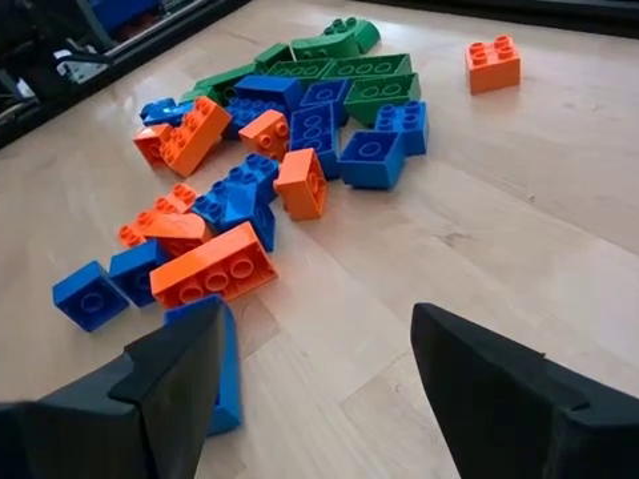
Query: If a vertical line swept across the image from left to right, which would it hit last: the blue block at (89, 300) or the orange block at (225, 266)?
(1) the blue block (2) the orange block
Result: 2
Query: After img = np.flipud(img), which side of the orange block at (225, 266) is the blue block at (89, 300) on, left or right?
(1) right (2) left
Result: 2
